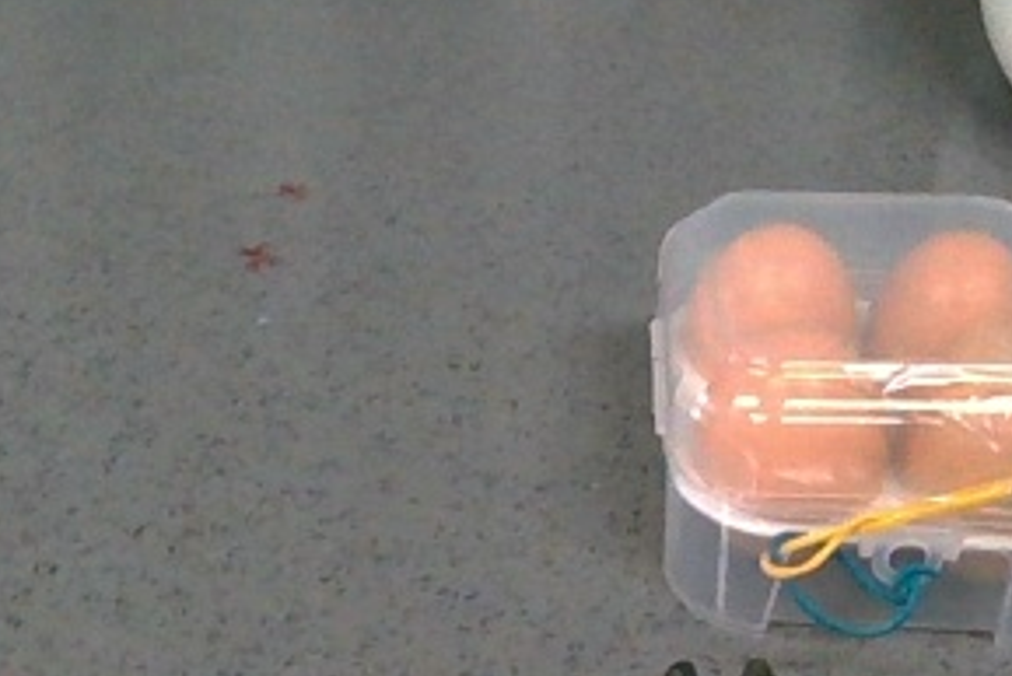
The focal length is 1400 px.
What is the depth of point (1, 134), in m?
0.51
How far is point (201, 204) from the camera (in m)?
0.47
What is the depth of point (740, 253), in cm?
33.6
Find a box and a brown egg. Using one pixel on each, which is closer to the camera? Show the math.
Box: at (891, 380), depth ≈ 29.7 cm
Brown egg: at (779, 278), depth ≈ 32.9 cm
Compare the depths: 29.7 < 32.9
Closer: box
